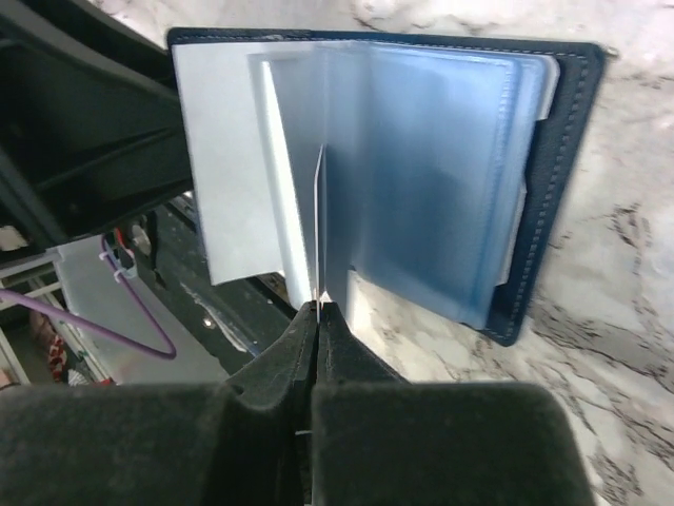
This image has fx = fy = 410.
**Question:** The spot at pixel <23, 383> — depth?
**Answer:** Depth: 204.6 centimeters.

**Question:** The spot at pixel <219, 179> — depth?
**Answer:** Depth: 14.4 centimeters.

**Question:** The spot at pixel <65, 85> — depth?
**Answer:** Depth: 12.3 centimeters.

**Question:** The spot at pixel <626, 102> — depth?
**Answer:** Depth: 10.9 centimeters.

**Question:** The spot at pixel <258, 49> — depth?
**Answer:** Depth: 13.3 centimeters.

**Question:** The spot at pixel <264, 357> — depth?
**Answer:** Depth: 9.3 centimeters.

